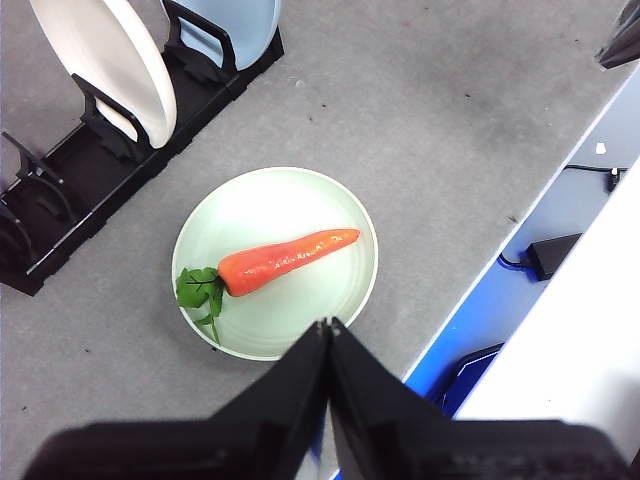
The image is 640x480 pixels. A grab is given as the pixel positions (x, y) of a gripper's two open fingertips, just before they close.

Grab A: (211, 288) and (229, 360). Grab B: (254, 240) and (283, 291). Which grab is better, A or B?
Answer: B

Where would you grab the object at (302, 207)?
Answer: [[260, 241], [285, 288]]

